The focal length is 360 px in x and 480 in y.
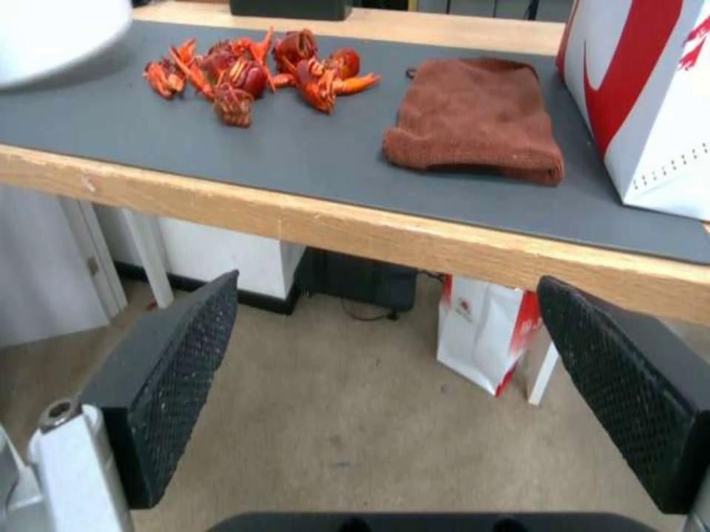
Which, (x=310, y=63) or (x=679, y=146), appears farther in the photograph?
(x=310, y=63)

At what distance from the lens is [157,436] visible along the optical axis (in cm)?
7.5

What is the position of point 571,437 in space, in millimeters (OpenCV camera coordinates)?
(620, 360, 1040)

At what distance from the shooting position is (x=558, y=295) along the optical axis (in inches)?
4.28

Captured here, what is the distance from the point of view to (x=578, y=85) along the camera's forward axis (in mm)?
339

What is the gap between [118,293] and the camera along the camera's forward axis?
1323 mm

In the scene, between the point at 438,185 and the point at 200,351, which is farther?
the point at 438,185

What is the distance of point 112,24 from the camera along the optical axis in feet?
1.370

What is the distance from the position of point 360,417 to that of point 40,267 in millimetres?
1065

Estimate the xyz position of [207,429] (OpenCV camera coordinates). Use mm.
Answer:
(-436, 347, 1053)

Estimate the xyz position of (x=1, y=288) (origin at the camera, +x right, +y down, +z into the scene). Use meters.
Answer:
(-1.110, 0.038, 1.124)

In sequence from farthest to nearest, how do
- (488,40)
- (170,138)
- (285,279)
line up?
(285,279)
(488,40)
(170,138)

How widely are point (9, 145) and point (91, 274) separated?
3.596 ft

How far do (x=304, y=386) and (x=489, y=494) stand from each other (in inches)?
22.81

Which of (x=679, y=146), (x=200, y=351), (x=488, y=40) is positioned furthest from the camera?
(x=488, y=40)

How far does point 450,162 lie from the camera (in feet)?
0.857

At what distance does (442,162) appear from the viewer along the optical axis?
0.861 feet

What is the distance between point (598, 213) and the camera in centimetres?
23.6

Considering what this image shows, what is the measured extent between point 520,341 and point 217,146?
963 mm

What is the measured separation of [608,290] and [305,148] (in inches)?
8.86

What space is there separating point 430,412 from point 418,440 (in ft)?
0.270

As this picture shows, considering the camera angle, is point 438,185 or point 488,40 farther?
point 488,40

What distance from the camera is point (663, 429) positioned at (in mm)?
73
